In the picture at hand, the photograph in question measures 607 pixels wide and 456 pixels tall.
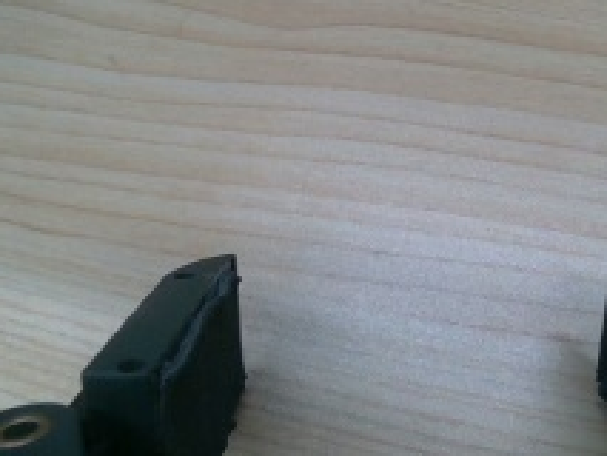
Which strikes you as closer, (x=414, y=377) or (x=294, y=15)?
(x=414, y=377)

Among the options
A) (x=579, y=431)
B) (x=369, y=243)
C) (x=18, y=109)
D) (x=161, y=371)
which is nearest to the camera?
(x=161, y=371)

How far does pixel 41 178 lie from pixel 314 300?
0.219 feet

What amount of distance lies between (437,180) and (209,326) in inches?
2.71

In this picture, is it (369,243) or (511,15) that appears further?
(511,15)

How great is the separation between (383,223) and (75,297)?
61 mm

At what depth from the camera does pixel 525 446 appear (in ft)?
0.33

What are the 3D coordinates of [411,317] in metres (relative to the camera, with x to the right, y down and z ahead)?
(0.020, 0.017, 0.114)

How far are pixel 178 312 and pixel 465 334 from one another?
0.06 metres

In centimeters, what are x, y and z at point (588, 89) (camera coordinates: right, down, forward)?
(6.7, -3.3, 14.0)

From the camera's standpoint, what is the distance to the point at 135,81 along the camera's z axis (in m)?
0.15

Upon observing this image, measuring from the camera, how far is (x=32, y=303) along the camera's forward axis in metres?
0.12

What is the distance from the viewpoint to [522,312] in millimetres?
112

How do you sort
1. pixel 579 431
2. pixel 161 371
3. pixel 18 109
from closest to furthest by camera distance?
pixel 161 371 < pixel 579 431 < pixel 18 109

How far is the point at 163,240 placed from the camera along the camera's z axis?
12.8cm

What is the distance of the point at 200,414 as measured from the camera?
0.07 meters

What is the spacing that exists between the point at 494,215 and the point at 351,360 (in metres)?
0.04

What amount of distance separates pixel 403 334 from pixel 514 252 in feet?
0.09

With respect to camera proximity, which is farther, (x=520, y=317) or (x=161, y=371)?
(x=520, y=317)

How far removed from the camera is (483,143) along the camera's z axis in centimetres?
13.4

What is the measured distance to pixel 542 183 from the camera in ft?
0.42

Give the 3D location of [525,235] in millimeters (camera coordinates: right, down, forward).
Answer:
(45, 1, 121)

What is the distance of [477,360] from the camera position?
108 millimetres
